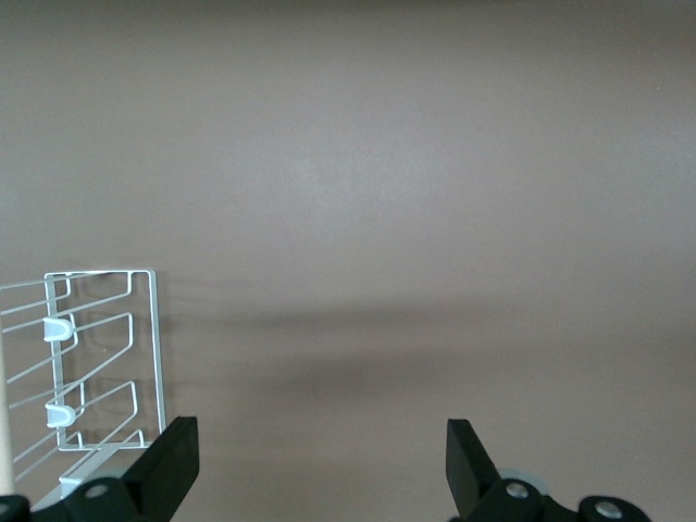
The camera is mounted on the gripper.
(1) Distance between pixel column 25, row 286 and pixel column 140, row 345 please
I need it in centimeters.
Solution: 16.0 centimeters
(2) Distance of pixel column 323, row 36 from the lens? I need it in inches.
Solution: 19.7 inches
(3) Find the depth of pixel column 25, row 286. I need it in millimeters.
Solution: 521 millimeters
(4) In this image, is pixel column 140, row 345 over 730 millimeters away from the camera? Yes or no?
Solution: No
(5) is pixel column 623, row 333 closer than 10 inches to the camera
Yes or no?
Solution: No
